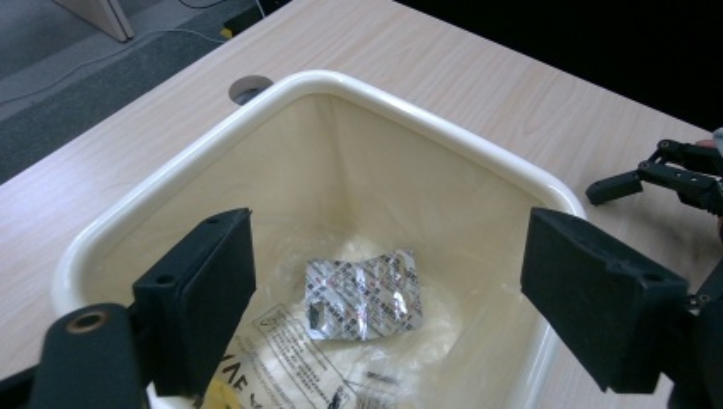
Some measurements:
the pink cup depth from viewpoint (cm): can't see any pink cup
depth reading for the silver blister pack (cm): 25.8
